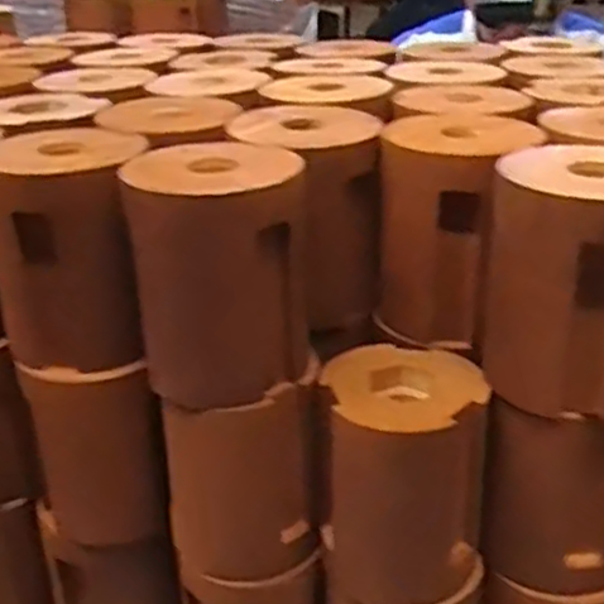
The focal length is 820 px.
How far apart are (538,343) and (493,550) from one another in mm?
121

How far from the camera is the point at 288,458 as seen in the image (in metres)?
0.386

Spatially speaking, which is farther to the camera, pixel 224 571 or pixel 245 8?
pixel 245 8

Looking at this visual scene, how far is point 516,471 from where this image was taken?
1.241 feet

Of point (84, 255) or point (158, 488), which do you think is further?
point (158, 488)

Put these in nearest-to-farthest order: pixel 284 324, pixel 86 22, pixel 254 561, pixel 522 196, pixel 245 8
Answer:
pixel 522 196
pixel 284 324
pixel 254 561
pixel 86 22
pixel 245 8

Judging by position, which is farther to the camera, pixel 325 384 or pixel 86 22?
pixel 86 22

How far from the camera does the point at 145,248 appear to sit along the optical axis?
351mm

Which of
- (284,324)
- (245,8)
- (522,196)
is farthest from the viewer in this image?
(245,8)

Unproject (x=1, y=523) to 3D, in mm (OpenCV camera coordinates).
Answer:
(-166, 123, 461)

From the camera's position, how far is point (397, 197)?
1.299 feet

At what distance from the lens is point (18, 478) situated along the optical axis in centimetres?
45.3

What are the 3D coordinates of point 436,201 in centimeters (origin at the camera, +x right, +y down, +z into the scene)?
(6.3, -4.7, 38.2)

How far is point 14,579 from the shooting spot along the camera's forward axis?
0.479m

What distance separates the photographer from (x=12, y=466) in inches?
17.57

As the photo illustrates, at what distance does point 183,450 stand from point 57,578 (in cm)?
13.4

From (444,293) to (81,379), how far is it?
179mm

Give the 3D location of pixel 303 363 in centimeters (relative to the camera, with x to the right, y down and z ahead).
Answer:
(0.1, 2.8, 38.3)

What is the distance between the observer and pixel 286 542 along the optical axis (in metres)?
0.403

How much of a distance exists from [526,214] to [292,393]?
13.0 centimetres

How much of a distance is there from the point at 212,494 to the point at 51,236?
141 mm

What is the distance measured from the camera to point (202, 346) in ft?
1.163

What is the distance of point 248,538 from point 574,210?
0.713 feet
